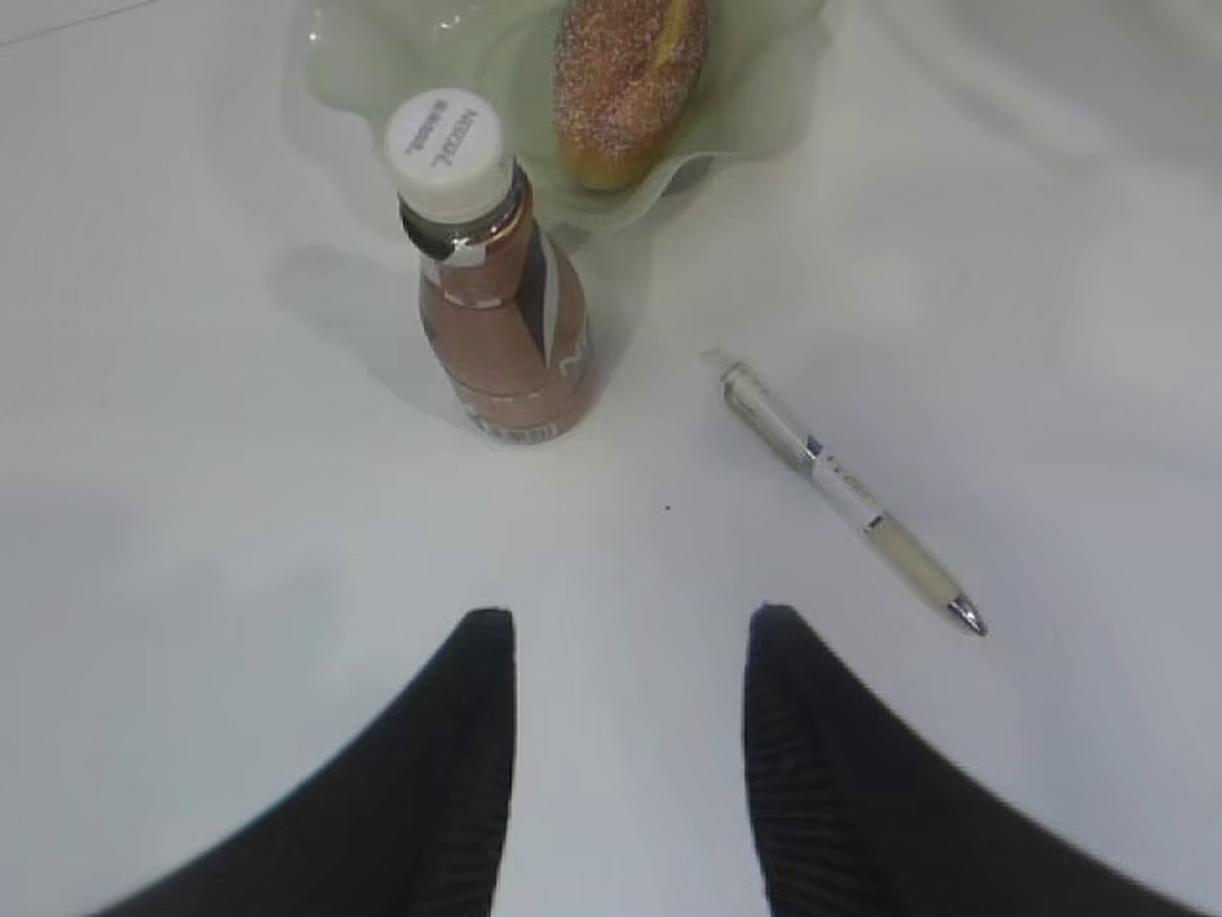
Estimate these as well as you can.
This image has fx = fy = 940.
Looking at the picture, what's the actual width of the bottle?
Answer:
roughly 4.5 cm
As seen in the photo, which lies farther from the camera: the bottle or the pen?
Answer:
the pen
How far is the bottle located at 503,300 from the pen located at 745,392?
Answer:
roughly 13.3 cm
